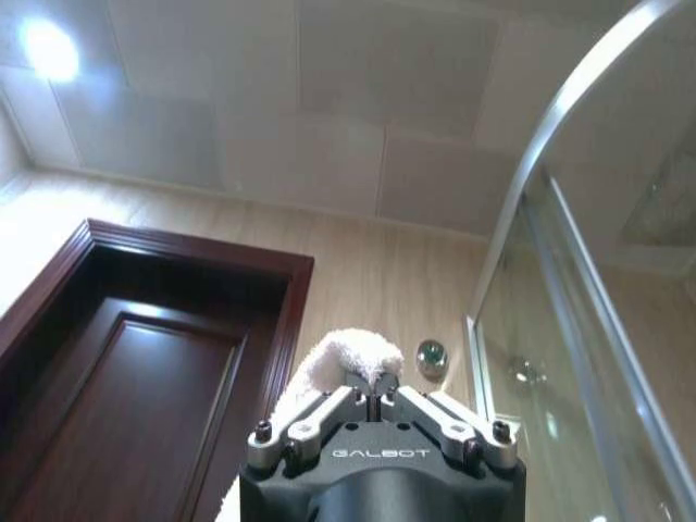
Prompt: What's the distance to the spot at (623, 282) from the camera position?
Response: 1272 mm.

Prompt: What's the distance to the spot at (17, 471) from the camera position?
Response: 898 mm.

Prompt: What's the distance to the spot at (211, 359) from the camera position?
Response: 1122 mm.

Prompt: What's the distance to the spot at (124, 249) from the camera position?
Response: 1199 mm.

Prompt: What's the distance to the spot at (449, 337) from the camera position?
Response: 1118 mm.

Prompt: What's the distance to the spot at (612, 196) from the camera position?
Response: 1206 mm.

